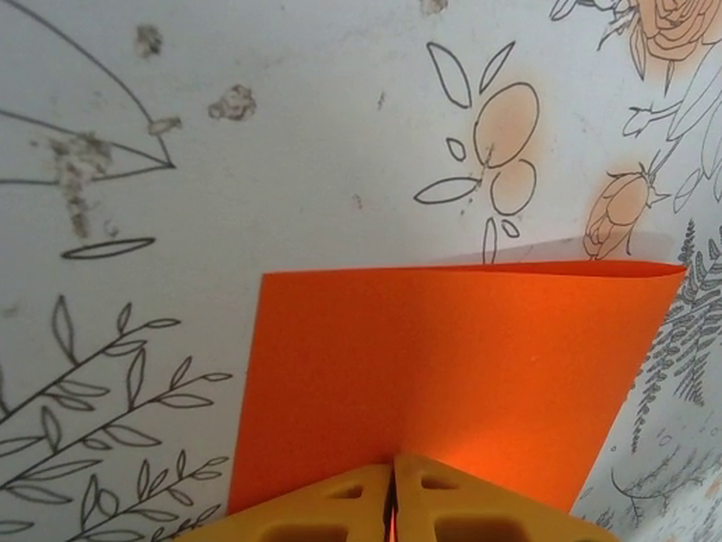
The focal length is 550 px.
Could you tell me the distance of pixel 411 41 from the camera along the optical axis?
0.202 ft

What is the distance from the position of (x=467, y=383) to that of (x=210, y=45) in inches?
2.57

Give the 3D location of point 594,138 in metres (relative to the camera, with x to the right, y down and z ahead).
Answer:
(0.038, -0.021, 0.088)

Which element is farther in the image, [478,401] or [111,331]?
[478,401]

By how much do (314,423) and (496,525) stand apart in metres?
0.027

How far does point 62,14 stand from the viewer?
43mm

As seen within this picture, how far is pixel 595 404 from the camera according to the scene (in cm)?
12.2

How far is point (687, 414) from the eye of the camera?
179 millimetres

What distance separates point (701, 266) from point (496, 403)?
0.076m

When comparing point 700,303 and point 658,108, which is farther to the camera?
point 700,303

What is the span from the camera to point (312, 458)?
3.12 inches

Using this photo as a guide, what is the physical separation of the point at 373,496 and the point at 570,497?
8.6 cm

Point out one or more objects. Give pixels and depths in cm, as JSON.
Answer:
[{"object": "orange sheet", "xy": [454, 370], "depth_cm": 8.8}]

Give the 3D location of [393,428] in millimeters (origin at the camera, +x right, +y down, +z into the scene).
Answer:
(5, 25, 86)

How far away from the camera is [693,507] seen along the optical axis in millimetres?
242

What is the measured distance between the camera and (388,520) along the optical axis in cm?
7.2

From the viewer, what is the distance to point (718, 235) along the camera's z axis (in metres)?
0.134

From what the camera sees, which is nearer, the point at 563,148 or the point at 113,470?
the point at 113,470
